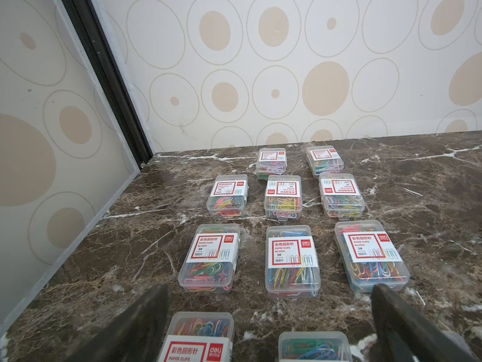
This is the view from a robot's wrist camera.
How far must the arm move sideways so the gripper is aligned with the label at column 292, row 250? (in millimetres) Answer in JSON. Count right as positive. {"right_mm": 24}
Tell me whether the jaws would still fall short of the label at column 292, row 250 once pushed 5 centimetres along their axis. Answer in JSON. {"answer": true}
